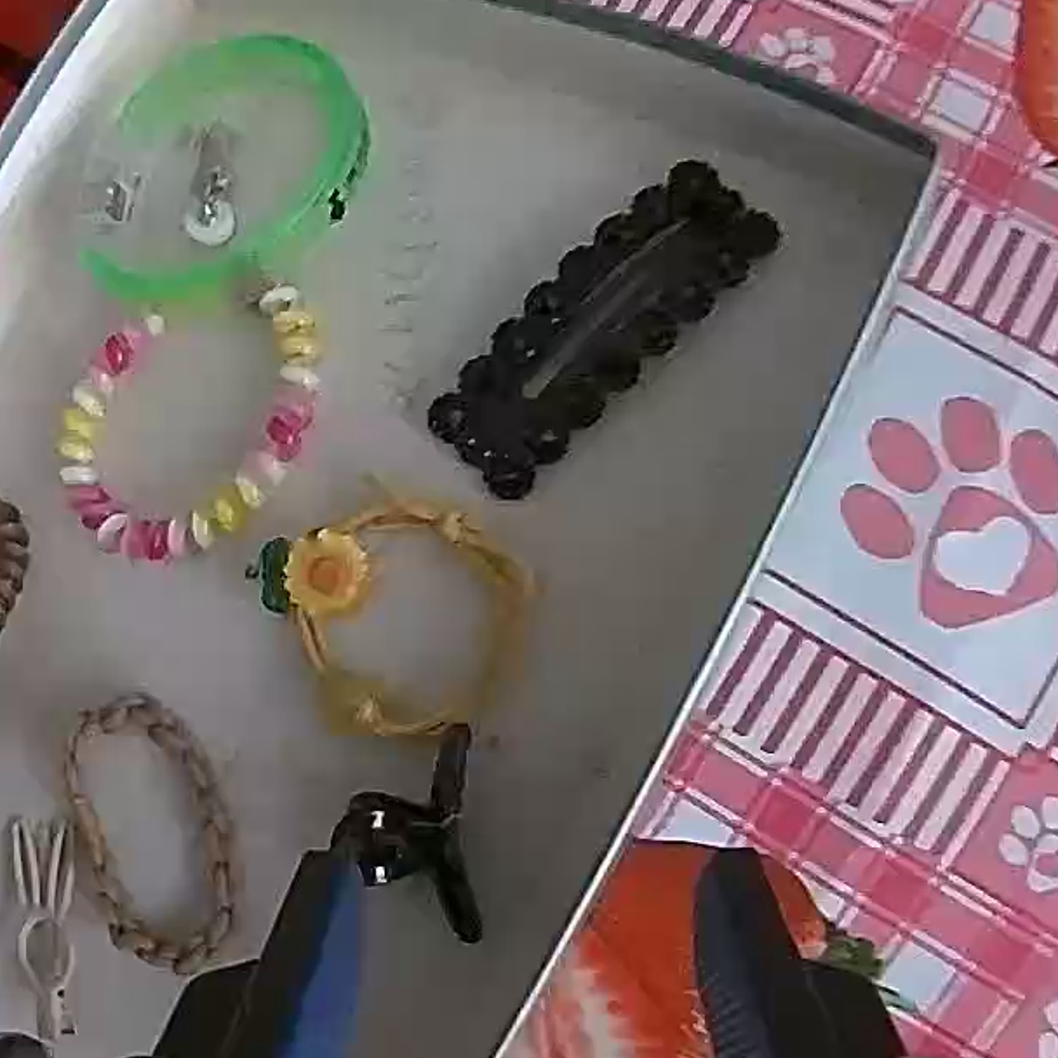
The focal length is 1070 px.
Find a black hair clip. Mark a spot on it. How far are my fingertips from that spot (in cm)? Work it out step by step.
Where the fingertips would meet: pixel (533, 910), depth ≈ 12.9 cm
Black hair clip: pixel (683, 241), depth ≈ 20.8 cm
Forward = object depth - fingertip depth = 20.8 - 12.9 = 7.9 cm
Right of the fingertips ≈ 3.1 cm
Down from the fingertips ≈ -11.3 cm
Straight-line distance = √(forward² + right² + down²) = √(7.9² + 3.1² + (-11.3)²) = 14.1 cm
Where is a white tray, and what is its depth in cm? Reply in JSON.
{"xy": [517, 113], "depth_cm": 22.5}
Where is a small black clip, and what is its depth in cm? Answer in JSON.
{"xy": [392, 837], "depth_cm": 21.2}
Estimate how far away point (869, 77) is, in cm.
21.1
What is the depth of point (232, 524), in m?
0.228
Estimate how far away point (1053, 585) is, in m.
0.195
